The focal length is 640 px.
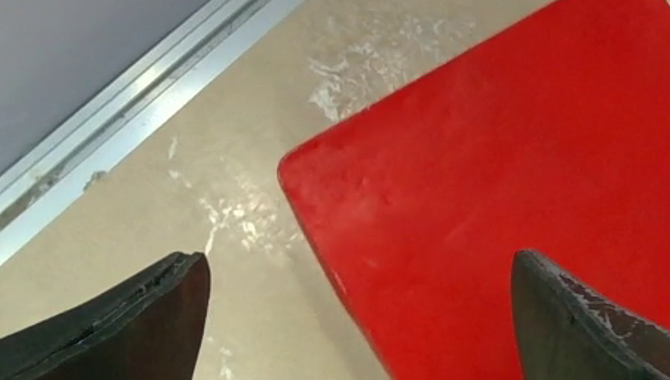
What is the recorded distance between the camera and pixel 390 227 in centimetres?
34.1

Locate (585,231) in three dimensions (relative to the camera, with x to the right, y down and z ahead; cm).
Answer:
(13.8, 2.3, 34.1)

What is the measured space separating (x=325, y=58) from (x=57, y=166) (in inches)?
7.34

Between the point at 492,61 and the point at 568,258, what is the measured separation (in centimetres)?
11.6

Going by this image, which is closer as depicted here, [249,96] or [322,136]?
[322,136]

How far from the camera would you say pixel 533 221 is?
342 mm

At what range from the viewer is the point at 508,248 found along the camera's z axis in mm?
340

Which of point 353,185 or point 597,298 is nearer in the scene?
point 597,298

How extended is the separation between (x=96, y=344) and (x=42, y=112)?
0.372 m

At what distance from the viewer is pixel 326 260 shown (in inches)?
13.32

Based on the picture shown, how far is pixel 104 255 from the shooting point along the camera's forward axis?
0.407 metres

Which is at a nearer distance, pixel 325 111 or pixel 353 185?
pixel 353 185

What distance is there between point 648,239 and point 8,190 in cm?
39.4

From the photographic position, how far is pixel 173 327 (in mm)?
128

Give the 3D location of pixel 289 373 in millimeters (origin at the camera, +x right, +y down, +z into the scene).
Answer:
(-27, 111, 400)

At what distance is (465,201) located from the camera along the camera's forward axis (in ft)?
1.124

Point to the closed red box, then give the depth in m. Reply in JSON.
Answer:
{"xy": [554, 225], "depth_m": 0.342}

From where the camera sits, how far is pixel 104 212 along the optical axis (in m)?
0.409
